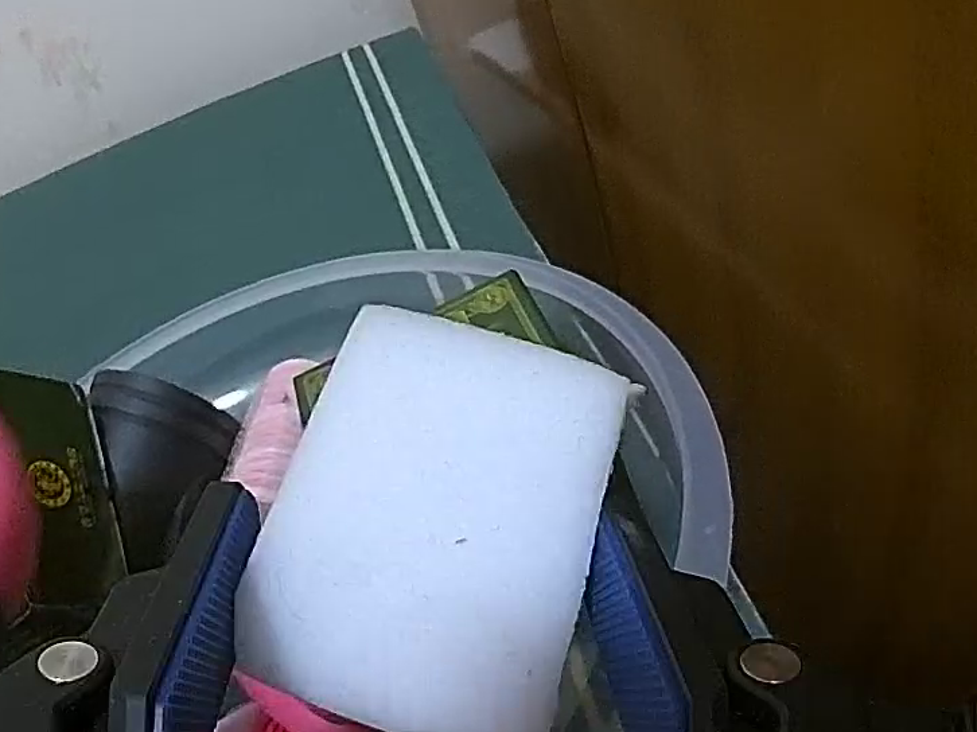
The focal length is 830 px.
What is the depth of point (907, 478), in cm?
15.0
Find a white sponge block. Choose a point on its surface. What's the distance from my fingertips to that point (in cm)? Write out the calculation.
Where the fingertips would meet: pixel (417, 508), depth ≈ 12.9 cm
White sponge block: pixel (423, 553), depth ≈ 10.2 cm
Forward = object depth − fingertip depth = 10.2 − 12.9 = -2.7 cm
Right of the fingertips ≈ 0.1 cm
Down from the fingertips ≈ -0.1 cm
Straight-line distance = √(forward² + right² + down²) = √((-2.7)² + 0.1² + (-0.1)²) = 2.7 cm
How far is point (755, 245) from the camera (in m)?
0.190
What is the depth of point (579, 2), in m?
0.244
